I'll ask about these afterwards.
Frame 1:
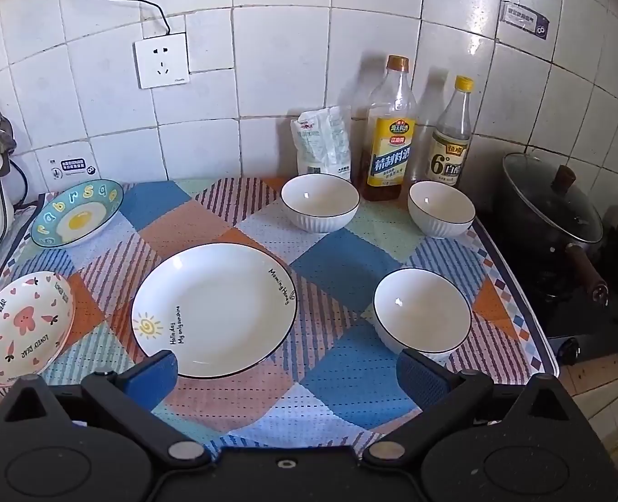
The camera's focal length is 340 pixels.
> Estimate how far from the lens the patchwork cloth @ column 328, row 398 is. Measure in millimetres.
340
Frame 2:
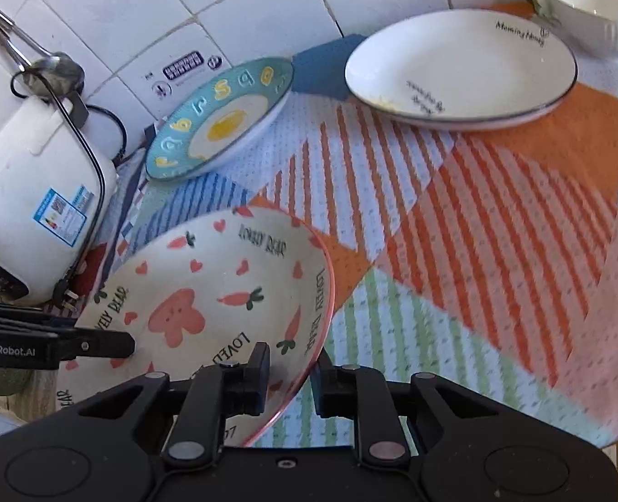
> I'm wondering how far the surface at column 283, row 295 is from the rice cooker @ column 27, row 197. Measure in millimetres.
339
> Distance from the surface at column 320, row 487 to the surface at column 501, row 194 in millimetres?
194
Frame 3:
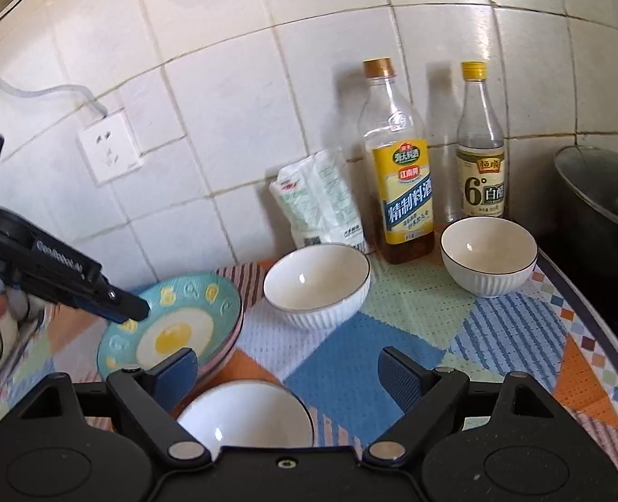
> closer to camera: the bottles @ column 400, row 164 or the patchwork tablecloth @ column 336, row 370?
patchwork tablecloth
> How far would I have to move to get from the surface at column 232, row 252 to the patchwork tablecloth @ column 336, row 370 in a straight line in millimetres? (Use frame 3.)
277
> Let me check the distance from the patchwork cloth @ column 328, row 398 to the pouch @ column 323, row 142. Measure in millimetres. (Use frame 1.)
409
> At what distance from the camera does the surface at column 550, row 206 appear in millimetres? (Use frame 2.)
163
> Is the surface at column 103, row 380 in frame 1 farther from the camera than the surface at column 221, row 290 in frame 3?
no
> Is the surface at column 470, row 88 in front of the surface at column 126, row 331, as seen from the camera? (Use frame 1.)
no
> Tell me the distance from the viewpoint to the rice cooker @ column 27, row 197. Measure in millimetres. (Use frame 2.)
284
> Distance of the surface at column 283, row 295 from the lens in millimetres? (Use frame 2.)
172
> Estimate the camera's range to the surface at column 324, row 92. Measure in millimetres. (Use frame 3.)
403
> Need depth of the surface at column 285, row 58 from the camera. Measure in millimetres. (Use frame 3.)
377
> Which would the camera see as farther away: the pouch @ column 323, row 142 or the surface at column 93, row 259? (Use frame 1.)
pouch @ column 323, row 142
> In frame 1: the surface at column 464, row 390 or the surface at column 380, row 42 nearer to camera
surface at column 464, row 390
